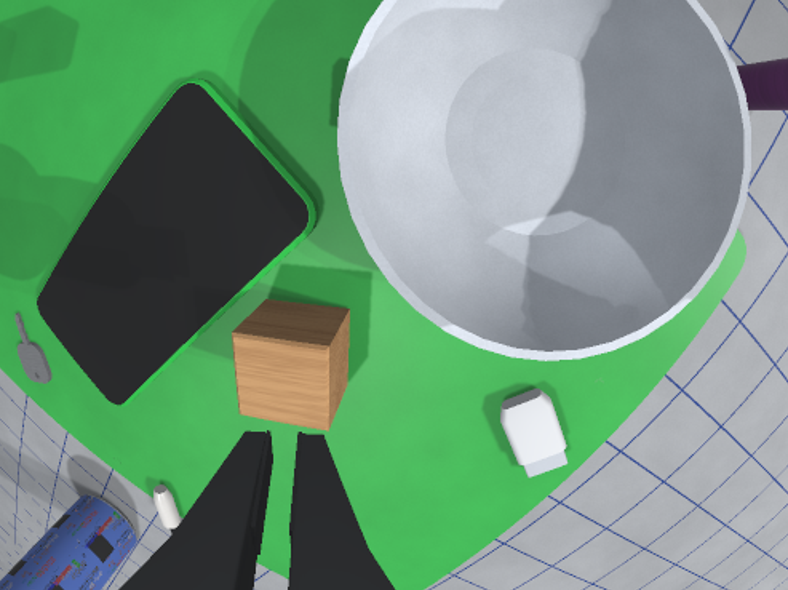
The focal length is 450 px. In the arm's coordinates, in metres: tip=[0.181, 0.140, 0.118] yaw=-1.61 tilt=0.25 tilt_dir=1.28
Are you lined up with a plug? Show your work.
Plug: pixel (534, 432)
Spot straight below the gripper: (353, 314)
Gap right in the picture: about 0.078 m
Gap up in the picture: about -0.041 m
Picture right, in the arm's axes = (cos(yaw), sin(yaw)) = (cos(-1.61), sin(-1.61)) = (-0.039, -0.999)
Picture up, in the arm's axes = (-sin(yaw), cos(yaw)) = (0.999, -0.039)
Move = gap right * picture right + gap up * picture up = 0.078 * (-0.039, -0.999) + (-0.041) * (0.999, -0.039) = (-0.044, -0.076) m
Target = tip + move = (0.181, 0.140) + (-0.044, -0.076) = (0.137, 0.064) m
Length of the move = sqrt((-0.044)^2 + (-0.076)^2) = 0.088 m
Lined up (within 0.02 m)? 0.088 >= 0.02, so no
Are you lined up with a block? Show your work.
Block: pixel (291, 362)
Spot straight below the gripper: (353, 314)
Gap right in the picture: about -0.014 m
Gap up in the picture: about -0.005 m
Picture right, in the arm's axes = (cos(yaw), sin(yaw)) = (cos(-1.61), sin(-1.61)) = (-0.039, -0.999)
Picture up, in the arm's axes = (-sin(yaw), cos(yaw)) = (0.999, -0.039)
Move = gap right * picture right + gap up * picture up = -0.014 * (-0.039, -0.999) + (-0.005) * (0.999, -0.039) = (-0.004, 0.014) m
Target = tip + move = (0.181, 0.140) + (-0.004, 0.014) = (0.177, 0.154) m
Length of the move = sqrt((-0.004)^2 + 0.014^2) = 0.015 m
Lined up (within 0.02 m)? 0.015 < 0.02, so yes
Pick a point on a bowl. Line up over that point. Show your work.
Bowl: pixel (544, 143)
Spot straight below the gripper: (353, 314)
Gap right in the picture: about 0.063 m
Gap up in the picture: about 0.069 m
Picture right, in the arm's axes = (cos(yaw), sin(yaw)) = (cos(-1.61), sin(-1.61)) = (-0.039, -0.999)
Picture up, in the arm's axes = (-sin(yaw), cos(yaw)) = (0.999, -0.039)
Move = gap right * picture right + gap up * picture up = 0.063 * (-0.039, -0.999) + 0.069 * (0.999, -0.039) = (0.066, -0.066) m
Target = tip + move = (0.181, 0.140) + (0.066, -0.066) = (0.247, 0.074) m
Length of the move = sqrt(0.066^2 + (-0.066)^2) = 0.093 m
Lined up to begin with (within 0.02 m)? 0.093 >= 0.02, so no
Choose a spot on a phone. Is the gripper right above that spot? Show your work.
Phone: pixel (173, 240)
Spot straight below the gripper: (353, 314)
Gap right in the picture: about -0.072 m
Gap up in the picture: about 0.025 m
Picture right, in the arm's axes = (cos(yaw), sin(yaw)) = (cos(-1.61), sin(-1.61)) = (-0.039, -0.999)
Picture up, in the arm's axes = (-sin(yaw), cos(yaw)) = (0.999, -0.039)
Move = gap right * picture right + gap up * picture up = -0.072 * (-0.039, -0.999) + 0.025 * (0.999, -0.039) = (0.028, 0.071) m
Target = tip + move = (0.181, 0.140) + (0.028, 0.071) = (0.209, 0.211) m
Length of the move = sqrt(0.028^2 + 0.071^2) = 0.076 m
Lined up (within 0.02 m)? 0.076 >= 0.02, so no
